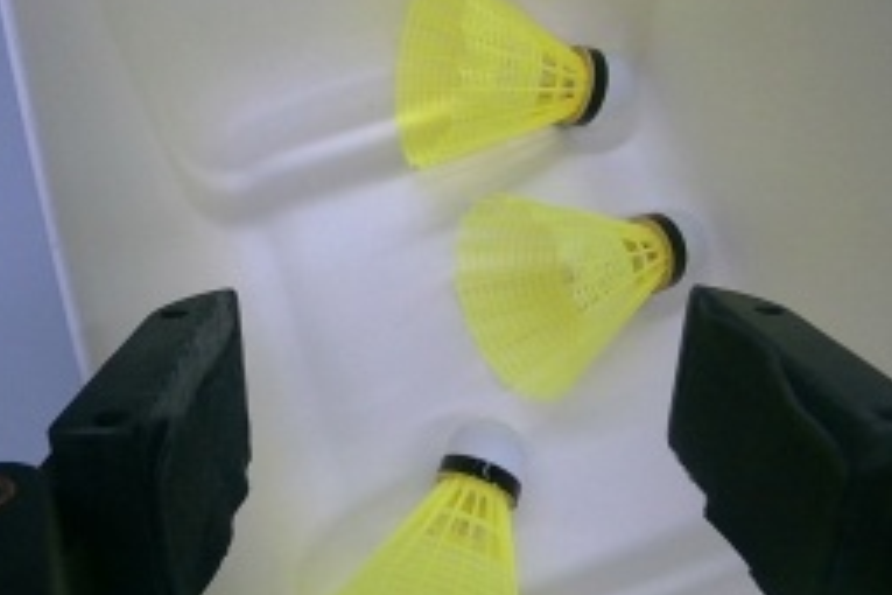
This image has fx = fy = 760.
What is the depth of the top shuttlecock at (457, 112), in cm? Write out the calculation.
Physical size ≈ 5.8 cm
Edges: (421, 168), (522, 13)
Size in pixels = √((522 - 421)² + (168 - 13)²) = 185 px
Depth = focal length · physical size / size in pixels = 760 · 5.8 / 185 = 23.8 cm
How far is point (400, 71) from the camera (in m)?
0.276
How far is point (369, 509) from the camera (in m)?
0.253
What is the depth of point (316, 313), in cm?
26.7
